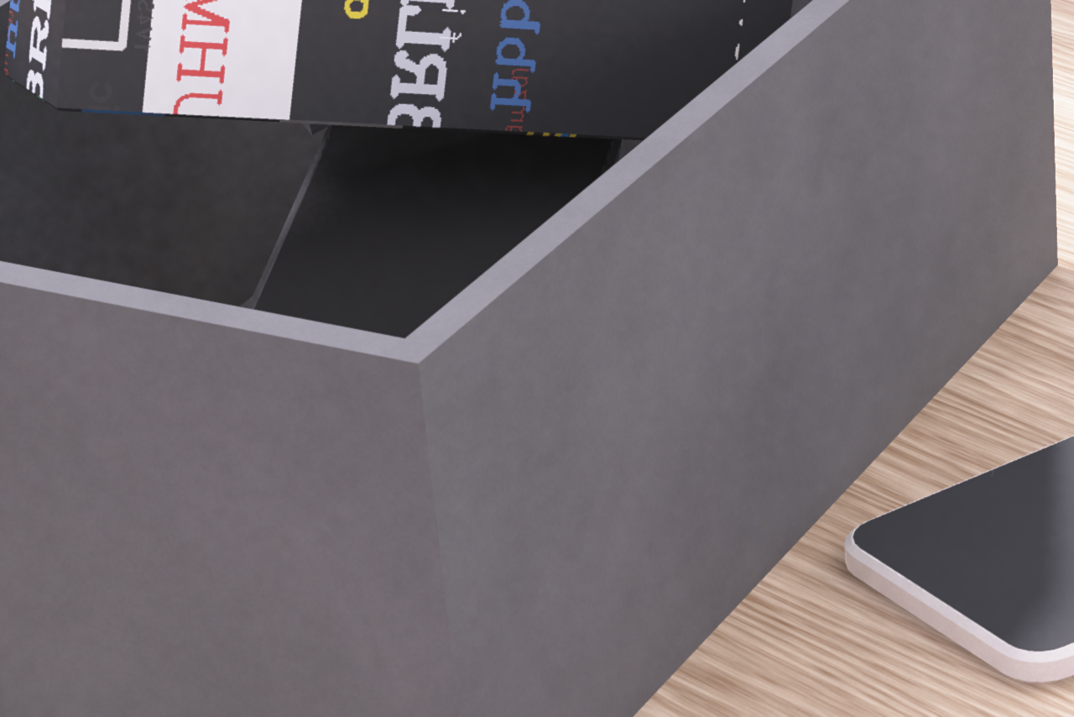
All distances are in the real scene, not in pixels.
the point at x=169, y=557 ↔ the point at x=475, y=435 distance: 77 mm
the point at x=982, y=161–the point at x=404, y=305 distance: 160 mm
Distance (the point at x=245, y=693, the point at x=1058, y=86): 409 mm
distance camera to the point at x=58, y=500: 787 mm
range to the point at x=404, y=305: 877 mm
